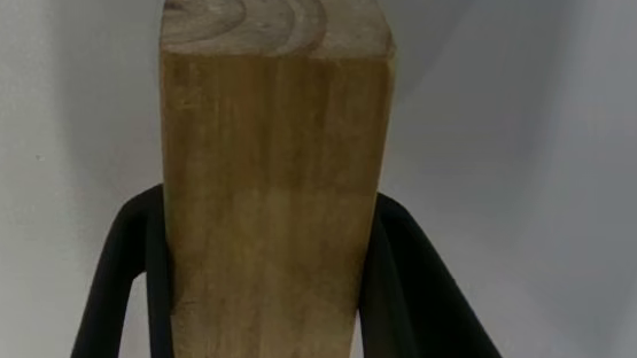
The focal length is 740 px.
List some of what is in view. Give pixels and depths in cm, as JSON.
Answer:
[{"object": "light-wood block", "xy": [272, 165], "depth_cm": 9.6}]

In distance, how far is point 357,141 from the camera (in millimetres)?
96

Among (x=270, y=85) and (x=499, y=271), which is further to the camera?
(x=499, y=271)

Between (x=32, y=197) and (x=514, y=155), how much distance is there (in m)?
0.090

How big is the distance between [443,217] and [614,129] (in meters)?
0.033

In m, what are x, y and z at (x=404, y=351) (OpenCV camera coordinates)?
(0.010, 0.020, 0.087)

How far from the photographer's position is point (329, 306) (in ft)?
0.357

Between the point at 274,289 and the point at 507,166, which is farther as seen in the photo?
the point at 507,166

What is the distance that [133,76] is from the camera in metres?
0.126

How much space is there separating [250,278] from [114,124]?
44 millimetres

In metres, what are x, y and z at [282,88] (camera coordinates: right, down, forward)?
(-0.005, -0.011, 0.091)

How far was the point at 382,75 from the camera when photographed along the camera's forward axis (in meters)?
0.092

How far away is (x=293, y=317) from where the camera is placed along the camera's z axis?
10.9 centimetres

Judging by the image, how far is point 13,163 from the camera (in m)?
0.132

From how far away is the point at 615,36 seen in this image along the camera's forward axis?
131 millimetres

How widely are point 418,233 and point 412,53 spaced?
0.116 ft

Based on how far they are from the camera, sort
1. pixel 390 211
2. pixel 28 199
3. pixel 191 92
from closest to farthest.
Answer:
1. pixel 191 92
2. pixel 390 211
3. pixel 28 199

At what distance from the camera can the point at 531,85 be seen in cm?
13.5
